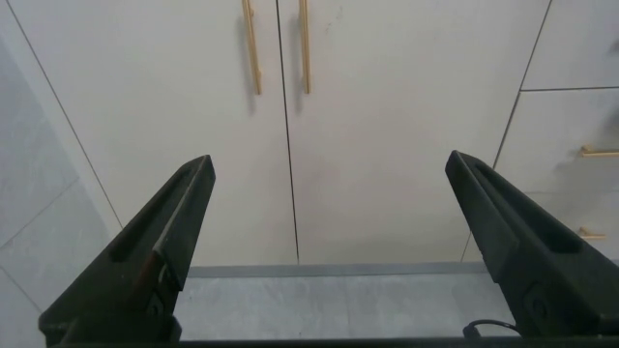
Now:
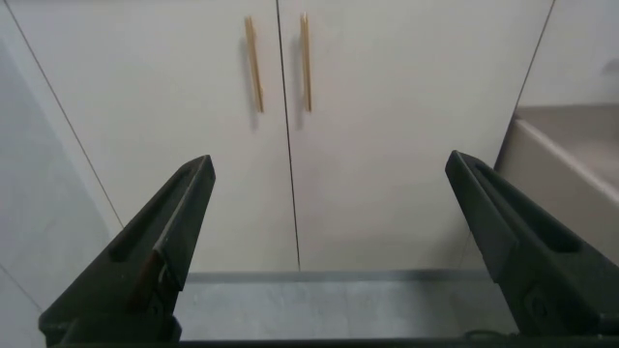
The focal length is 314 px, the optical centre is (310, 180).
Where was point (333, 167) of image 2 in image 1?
[332, 154]
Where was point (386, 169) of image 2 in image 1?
[387, 156]
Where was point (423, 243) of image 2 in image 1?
[425, 234]
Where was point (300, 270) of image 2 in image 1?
[299, 263]
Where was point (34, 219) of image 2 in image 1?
[23, 207]
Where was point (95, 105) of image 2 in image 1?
[87, 89]
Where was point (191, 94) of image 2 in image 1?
[187, 77]
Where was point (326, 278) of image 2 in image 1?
[326, 273]
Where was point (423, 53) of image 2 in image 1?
[425, 33]
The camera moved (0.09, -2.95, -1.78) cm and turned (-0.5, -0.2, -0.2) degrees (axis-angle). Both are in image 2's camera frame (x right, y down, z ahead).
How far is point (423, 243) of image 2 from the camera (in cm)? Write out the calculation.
Match in image 1: (425, 234)
Lens distortion: small
With the camera's turn undone = (425, 234) rotated by (0.5, 0.2, 0.2) degrees = (426, 232)
Shift in y = 232 − 243 = -11 px
Pixels from centre = 232 − 180 = 52 px
Depth = (focal length × move down − pixels from centre × move ahead) / shift = (314 × (-2.95) − 52 × (-1.78)) / (-11) = (-926.3 − (-92.56)) / (-11) = -833.74 / (-11) = 75.8 cm
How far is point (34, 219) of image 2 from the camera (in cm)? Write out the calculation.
Match in image 1: (23, 207)
Lens distortion: too large to triangulate
Depth by eye ≈ 53.9 cm
